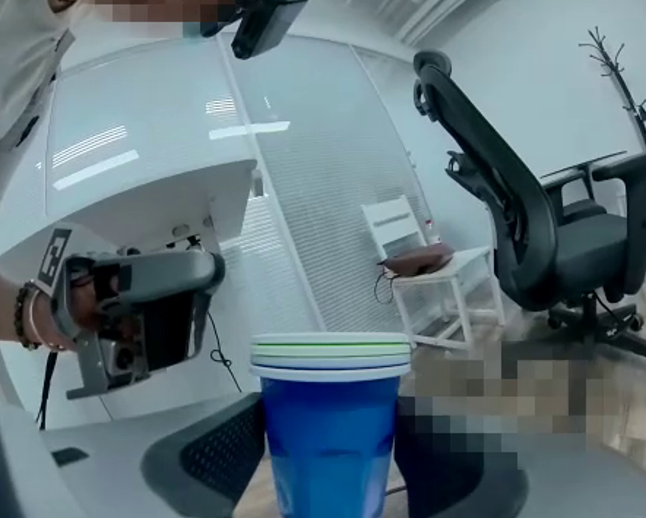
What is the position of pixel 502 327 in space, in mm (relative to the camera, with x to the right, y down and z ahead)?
(953, 339, 932)

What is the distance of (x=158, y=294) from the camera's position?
13.9 centimetres

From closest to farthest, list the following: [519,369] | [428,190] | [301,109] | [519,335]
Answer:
[519,369], [519,335], [301,109], [428,190]

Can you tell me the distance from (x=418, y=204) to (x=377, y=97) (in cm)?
93.7

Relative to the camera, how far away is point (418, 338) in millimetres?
1102

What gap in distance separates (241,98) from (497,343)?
1.854 m

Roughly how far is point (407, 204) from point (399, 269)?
547 millimetres

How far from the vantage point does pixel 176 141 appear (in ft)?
3.079

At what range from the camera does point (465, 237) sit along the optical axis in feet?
5.560

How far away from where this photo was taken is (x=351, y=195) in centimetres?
128.0

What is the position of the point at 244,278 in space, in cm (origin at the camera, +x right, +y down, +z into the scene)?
(-35.7, 8.5, 97.6)

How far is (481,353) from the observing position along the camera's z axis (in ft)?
2.680

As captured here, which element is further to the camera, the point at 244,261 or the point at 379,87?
the point at 379,87

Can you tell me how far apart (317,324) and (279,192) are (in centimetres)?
69.1

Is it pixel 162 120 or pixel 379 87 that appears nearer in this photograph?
pixel 162 120

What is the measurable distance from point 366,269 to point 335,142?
801 mm

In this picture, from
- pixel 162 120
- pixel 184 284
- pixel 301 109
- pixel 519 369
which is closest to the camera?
pixel 184 284

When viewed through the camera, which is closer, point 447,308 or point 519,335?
point 519,335

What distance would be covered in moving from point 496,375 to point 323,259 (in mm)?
944

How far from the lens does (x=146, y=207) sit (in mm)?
401

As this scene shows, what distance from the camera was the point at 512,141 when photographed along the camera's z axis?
1.687m

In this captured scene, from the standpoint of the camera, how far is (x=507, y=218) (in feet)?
1.706

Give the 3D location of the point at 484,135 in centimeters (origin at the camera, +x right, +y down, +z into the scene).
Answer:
(36.6, -29.7, 41.3)
